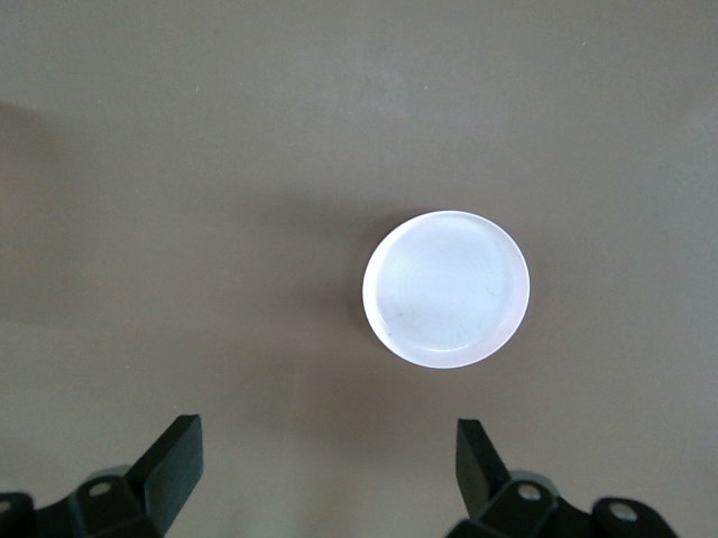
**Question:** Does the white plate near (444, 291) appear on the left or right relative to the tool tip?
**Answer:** right

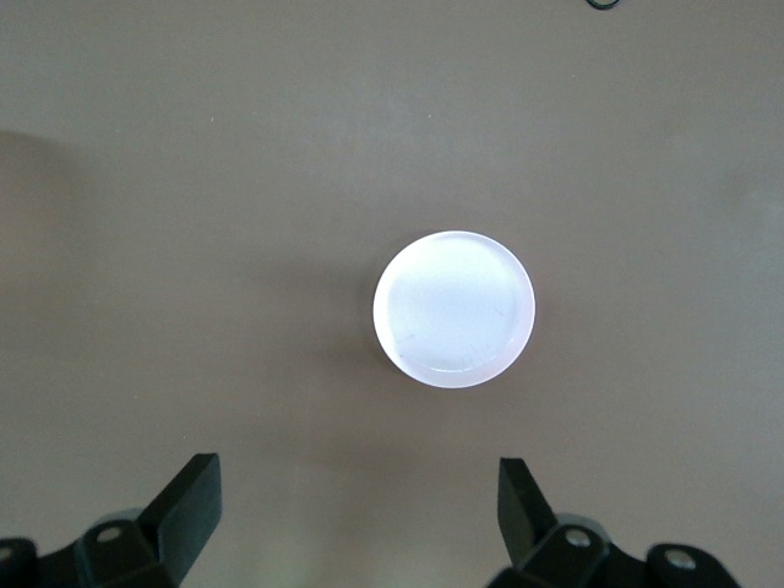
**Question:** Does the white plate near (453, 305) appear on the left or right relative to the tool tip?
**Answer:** right

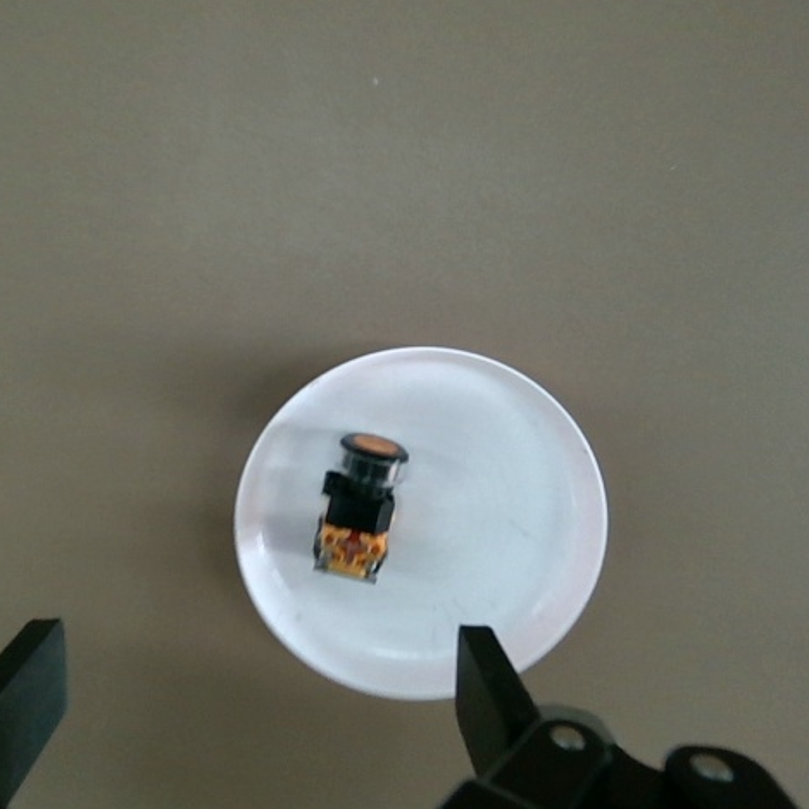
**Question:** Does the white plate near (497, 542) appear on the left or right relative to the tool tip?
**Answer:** right

